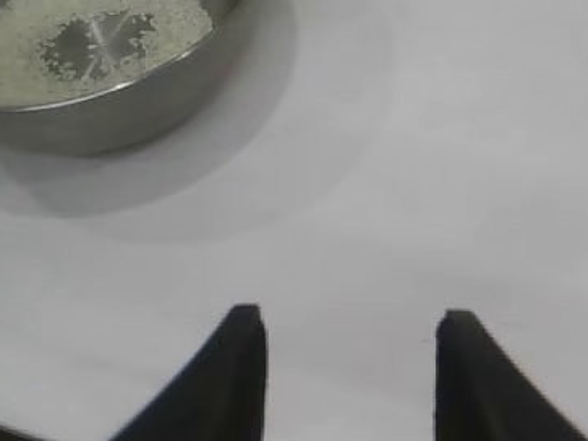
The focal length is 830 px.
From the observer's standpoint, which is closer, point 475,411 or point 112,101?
point 475,411

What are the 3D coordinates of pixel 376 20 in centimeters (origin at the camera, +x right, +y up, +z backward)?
(4.3, 10.4, -42.5)

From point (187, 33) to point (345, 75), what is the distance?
0.09 meters

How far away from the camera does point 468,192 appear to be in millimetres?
368

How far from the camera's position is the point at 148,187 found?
0.38m

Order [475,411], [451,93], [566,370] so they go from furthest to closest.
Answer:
[451,93] → [566,370] → [475,411]

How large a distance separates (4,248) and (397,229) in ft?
0.56

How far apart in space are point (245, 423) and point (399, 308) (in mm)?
246

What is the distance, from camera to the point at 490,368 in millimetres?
102

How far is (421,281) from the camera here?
0.35m

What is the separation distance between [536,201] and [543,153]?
0.03 meters

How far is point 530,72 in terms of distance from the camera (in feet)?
1.31

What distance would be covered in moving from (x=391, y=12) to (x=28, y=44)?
7.29 inches

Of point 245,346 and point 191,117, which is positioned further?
point 191,117

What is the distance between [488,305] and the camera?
1.118ft

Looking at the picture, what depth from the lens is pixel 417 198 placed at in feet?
1.21

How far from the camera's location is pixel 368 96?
15.76 inches

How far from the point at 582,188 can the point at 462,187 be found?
0.05m

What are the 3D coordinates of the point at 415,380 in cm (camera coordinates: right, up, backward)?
(4.8, -6.2, -32.8)

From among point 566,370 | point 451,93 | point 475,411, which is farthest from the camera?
point 451,93

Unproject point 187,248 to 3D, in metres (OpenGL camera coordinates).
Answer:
(-0.046, -0.012, -0.366)

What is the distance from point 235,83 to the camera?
1.347 ft
